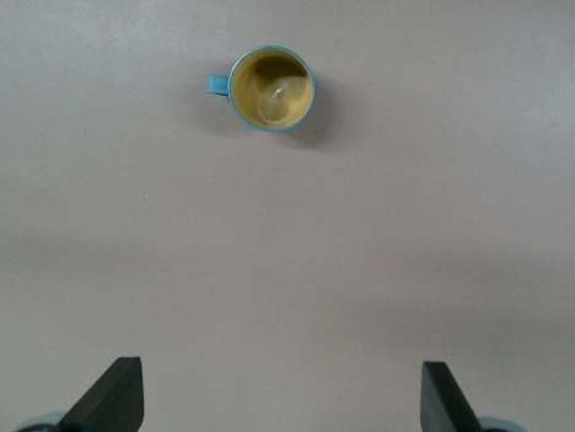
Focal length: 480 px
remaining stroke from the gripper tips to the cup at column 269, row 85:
40.0 cm
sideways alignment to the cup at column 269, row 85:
4.0 cm to the left
